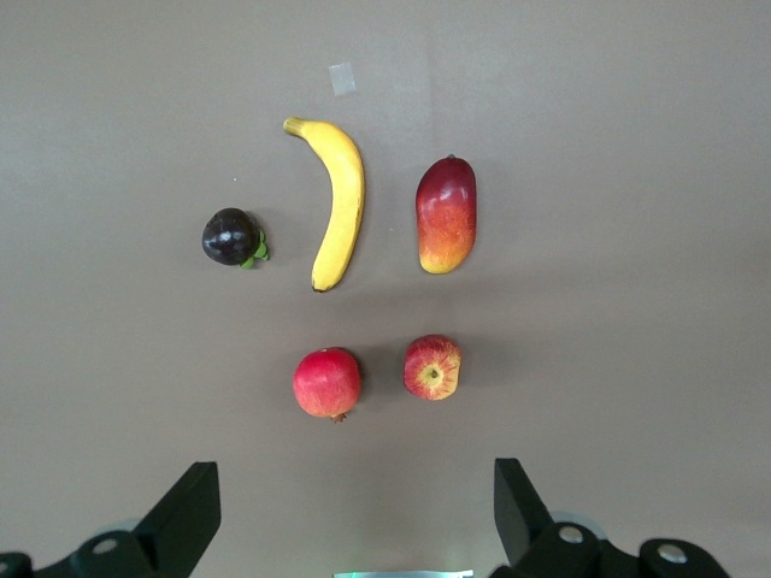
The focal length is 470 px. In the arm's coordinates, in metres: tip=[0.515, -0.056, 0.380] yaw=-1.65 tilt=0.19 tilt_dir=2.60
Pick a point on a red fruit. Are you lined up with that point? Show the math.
Red fruit: pixel (328, 379)
Going straight down, the gripper lands at: (408, 263)
Gap right in the image ~ -0.086 m
Gap up in the image ~ -0.119 m
Image right, in the arm's axes = (cos(yaw), sin(yaw)) = (cos(-1.65), sin(-1.65)) = (-0.079, -0.997)
Image up, in the arm's axes = (-sin(yaw), cos(yaw)) = (0.997, -0.079)
Move = gap right * image right + gap up * image up = -0.086 * (-0.079, -0.997) + (-0.119) * (0.997, -0.079) = (-0.112, 0.095) m
New position = tip + move = (0.515, -0.056) + (-0.112, 0.095) = (0.403, 0.039) m
Distance to move = sqrt((-0.112)**2 + 0.095**2) = 0.147 m
Lined up (within 0.02 m)? 0.147 >= 0.02, so no
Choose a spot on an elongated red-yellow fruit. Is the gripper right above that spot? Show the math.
Elongated red-yellow fruit: pixel (446, 199)
Going straight down, the gripper lands at: (408, 263)
Gap right in the image ~ 0.041 m
Gap up in the image ~ 0.074 m
Image right, in the arm's axes = (cos(yaw), sin(yaw)) = (cos(-1.65), sin(-1.65)) = (-0.079, -0.997)
Image up, in the arm's axes = (-sin(yaw), cos(yaw)) = (0.997, -0.079)
Move = gap right * image right + gap up * image up = 0.041 * (-0.079, -0.997) + 0.074 * (0.997, -0.079) = (0.071, -0.047) m
New position = tip + move = (0.515, -0.056) + (0.071, -0.047) = (0.586, -0.103) m
Distance to move = sqrt(0.071**2 + (-0.047)**2) = 0.085 m
Lined up (within 0.02 m)? 0.085 >= 0.02, so no
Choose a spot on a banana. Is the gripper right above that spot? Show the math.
Banana: pixel (330, 143)
Going straight down, the gripper lands at: (408, 263)
Gap right in the image ~ -0.078 m
Gap up in the image ~ 0.132 m
Image right, in the arm's axes = (cos(yaw), sin(yaw)) = (cos(-1.65), sin(-1.65)) = (-0.079, -0.997)
Image up, in the arm's axes = (-sin(yaw), cos(yaw)) = (0.997, -0.079)
Move = gap right * image right + gap up * image up = -0.078 * (-0.079, -0.997) + 0.132 * (0.997, -0.079) = (0.138, 0.067) m
New position = tip + move = (0.515, -0.056) + (0.138, 0.067) = (0.653, 0.011) m
Distance to move = sqrt(0.138**2 + 0.067**2) = 0.153 m
Lined up (within 0.02 m)? 0.153 >= 0.02, so no
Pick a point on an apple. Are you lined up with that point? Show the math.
Apple: pixel (431, 360)
Going straight down, the gripper lands at: (408, 263)
Gap right in the image ~ 0.028 m
Gap up in the image ~ -0.097 m
Image right, in the arm's axes = (cos(yaw), sin(yaw)) = (cos(-1.65), sin(-1.65)) = (-0.079, -0.997)
Image up, in the arm's axes = (-sin(yaw), cos(yaw)) = (0.997, -0.079)
Move = gap right * image right + gap up * image up = 0.028 * (-0.079, -0.997) + (-0.097) * (0.997, -0.079) = (-0.099, -0.020) m
New position = tip + move = (0.515, -0.056) + (-0.099, -0.020) = (0.416, -0.076) m
Distance to move = sqrt((-0.099)**2 + (-0.020)**2) = 0.101 m
Lined up (within 0.02 m)? 0.101 >= 0.02, so no
